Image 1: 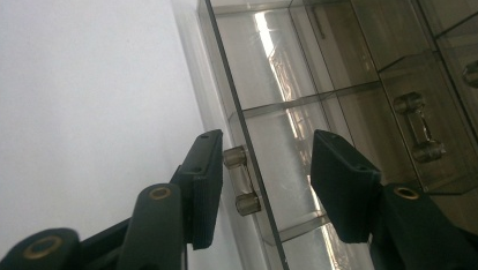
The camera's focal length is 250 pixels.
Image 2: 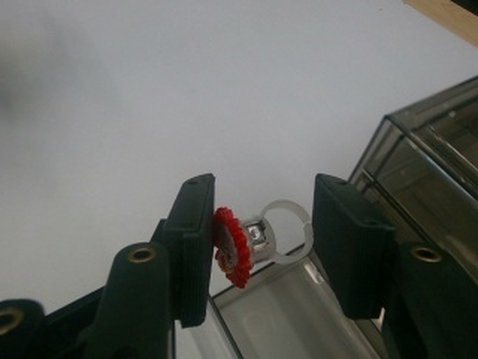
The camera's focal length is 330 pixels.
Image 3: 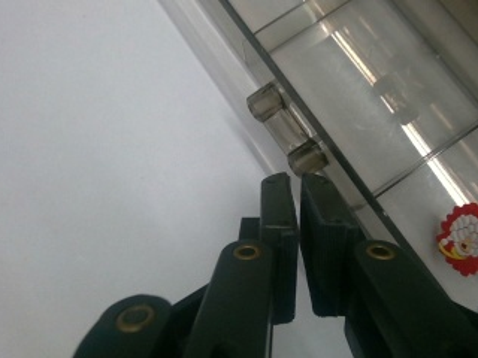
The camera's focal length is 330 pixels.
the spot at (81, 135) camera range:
137 millimetres
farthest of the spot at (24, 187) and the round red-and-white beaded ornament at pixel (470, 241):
the spot at (24, 187)
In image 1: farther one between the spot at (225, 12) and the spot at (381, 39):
the spot at (225, 12)
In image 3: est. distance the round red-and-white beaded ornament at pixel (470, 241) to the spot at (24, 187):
168 millimetres
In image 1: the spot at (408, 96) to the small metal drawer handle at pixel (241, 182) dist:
98 millimetres
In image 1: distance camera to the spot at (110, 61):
144 millimetres
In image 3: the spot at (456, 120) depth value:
124 millimetres
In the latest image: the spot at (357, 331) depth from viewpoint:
64 millimetres
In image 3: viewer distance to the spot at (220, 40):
139 millimetres
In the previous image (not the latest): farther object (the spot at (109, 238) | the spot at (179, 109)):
the spot at (179, 109)
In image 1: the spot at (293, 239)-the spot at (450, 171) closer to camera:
the spot at (450, 171)
